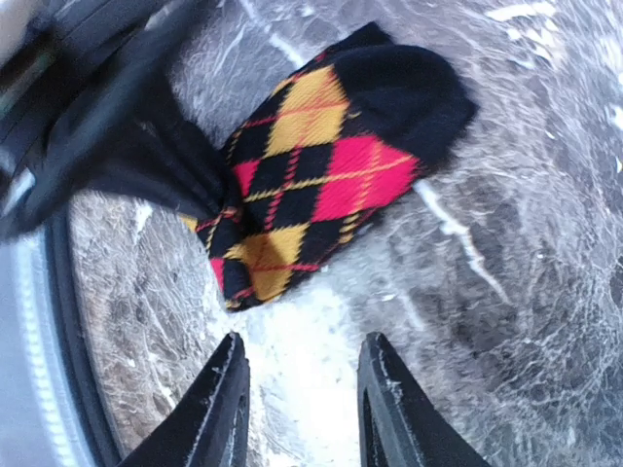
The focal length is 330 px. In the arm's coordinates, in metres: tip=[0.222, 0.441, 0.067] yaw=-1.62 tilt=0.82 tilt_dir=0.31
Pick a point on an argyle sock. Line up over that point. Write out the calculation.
Argyle sock: at (371, 116)
Spot straight below the gripper: (354, 326)
Offset right in the picture ≈ 0.012 m
Offset up in the picture ≈ 0.082 m
Picture right, in the arm's axes = (cos(yaw), sin(yaw)) = (cos(-1.62), sin(-1.62)) = (-0.049, -0.999)
Picture up, in the arm's axes = (-sin(yaw), cos(yaw)) = (0.999, -0.049)
Move = offset right × picture right + offset up × picture up = 0.012 × (-0.049, -0.999) + 0.082 × (0.999, -0.049) = (0.081, -0.016) m
Goal = tip + move = (0.222, 0.441) + (0.081, -0.016) = (0.303, 0.425) m
Distance to move = √(0.081² + (-0.016)²) = 0.083 m
Lined up already (within 0.02 m)? 0.083 ≥ 0.02, so no
